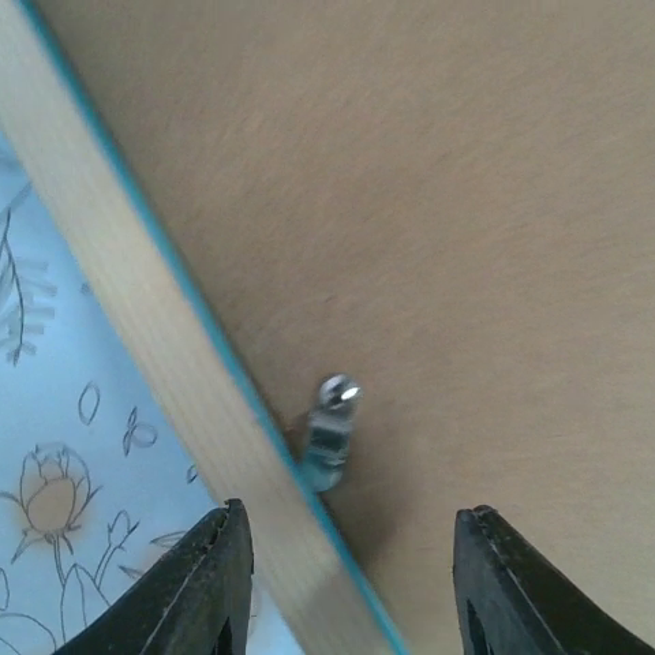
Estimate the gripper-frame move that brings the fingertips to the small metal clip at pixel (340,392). left: 0.2 centimeters; up: 0.7 centimeters; forward: 3.3 centimeters
